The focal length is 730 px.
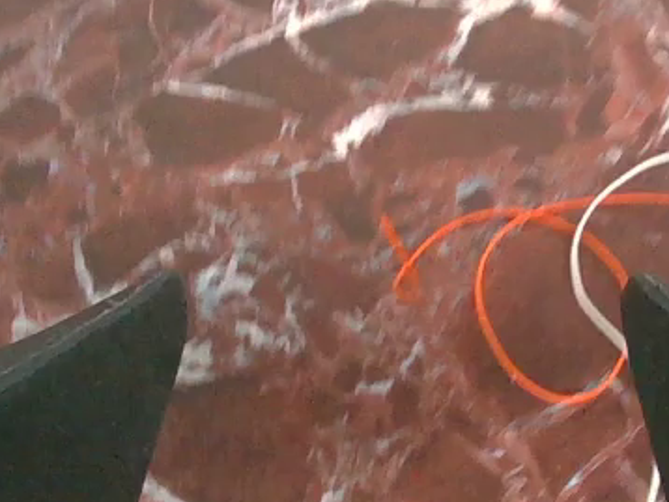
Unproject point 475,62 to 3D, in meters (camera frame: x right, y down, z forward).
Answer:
(0.073, -0.097, 0.366)

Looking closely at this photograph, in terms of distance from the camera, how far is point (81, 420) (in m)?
0.11

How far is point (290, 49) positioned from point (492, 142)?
11.7 centimetres

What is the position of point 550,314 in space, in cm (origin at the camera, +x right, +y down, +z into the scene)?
(8.9, 2.6, 29.7)

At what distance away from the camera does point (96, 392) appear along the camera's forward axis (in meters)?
0.12

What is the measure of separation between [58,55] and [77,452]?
1.056 ft

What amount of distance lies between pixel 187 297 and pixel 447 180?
12.5 centimetres

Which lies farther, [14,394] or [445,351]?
[445,351]

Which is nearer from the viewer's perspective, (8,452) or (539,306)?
(8,452)

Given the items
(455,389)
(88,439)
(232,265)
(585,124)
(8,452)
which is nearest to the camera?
(8,452)

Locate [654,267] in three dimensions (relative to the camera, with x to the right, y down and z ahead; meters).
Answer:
(0.138, 0.007, 0.304)

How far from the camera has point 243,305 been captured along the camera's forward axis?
12.20 inches

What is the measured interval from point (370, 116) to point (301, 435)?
155 mm

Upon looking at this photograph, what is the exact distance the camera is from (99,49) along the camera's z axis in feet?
1.26

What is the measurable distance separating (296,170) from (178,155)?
0.186 feet

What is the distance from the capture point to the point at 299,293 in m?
0.31

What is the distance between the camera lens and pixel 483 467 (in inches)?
10.69

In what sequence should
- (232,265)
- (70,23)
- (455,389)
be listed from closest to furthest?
(455,389)
(232,265)
(70,23)

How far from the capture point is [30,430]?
99mm

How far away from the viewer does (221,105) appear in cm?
36.2

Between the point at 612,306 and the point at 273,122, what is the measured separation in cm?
17.8

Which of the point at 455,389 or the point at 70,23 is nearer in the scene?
the point at 455,389

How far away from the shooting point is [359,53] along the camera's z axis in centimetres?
37.3
